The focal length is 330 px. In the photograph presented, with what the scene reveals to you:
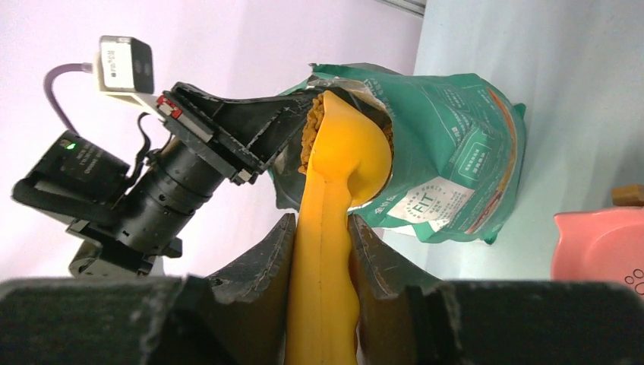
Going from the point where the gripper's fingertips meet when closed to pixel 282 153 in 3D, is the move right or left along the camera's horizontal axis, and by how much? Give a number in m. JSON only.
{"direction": "left", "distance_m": 0.038}

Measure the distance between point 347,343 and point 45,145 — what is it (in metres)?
0.846

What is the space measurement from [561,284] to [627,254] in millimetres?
360

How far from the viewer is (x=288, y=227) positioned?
0.400 feet

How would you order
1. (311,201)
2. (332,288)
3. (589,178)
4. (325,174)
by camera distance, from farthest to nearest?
(589,178), (325,174), (311,201), (332,288)

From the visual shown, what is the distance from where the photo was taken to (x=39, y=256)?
26.98 inches

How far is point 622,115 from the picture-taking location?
343mm

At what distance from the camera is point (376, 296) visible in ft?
0.219

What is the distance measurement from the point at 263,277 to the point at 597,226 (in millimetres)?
355

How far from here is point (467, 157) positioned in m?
0.267

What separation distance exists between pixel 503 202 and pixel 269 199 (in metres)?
0.550

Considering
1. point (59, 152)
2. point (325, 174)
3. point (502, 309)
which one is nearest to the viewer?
point (502, 309)

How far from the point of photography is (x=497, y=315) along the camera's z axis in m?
0.032

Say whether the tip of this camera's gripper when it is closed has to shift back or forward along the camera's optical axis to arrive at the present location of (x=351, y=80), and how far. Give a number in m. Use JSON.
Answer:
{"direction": "forward", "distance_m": 0.097}

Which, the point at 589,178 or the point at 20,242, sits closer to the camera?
the point at 589,178

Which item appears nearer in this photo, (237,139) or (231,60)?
(237,139)

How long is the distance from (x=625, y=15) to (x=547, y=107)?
117 mm

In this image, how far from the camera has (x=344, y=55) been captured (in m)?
0.849

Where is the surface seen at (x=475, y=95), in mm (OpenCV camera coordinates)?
(149, -88, 322)

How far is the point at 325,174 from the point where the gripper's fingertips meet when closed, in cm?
2.3

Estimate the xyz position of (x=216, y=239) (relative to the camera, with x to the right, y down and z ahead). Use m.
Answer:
(-0.260, 0.132, 0.780)

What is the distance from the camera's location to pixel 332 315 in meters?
0.094

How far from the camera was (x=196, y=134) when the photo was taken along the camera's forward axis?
256 mm

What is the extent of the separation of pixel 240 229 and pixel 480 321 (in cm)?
79.9

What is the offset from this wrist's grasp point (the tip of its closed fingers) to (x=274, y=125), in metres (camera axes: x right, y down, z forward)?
(-0.044, -0.068, 0.139)

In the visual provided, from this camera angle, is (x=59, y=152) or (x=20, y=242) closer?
(x=59, y=152)

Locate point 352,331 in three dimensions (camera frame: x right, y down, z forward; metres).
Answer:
(0.008, 0.043, 0.094)
